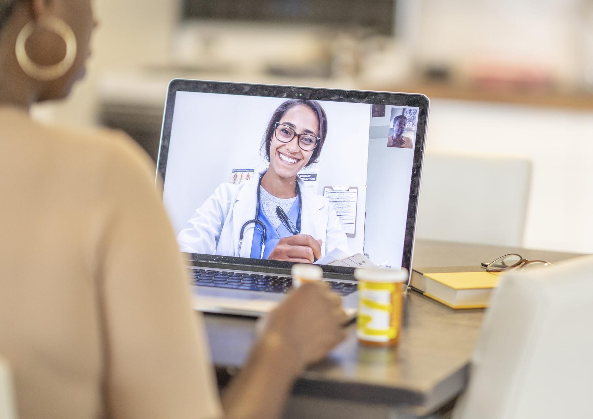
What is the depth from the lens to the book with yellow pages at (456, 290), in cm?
171.0
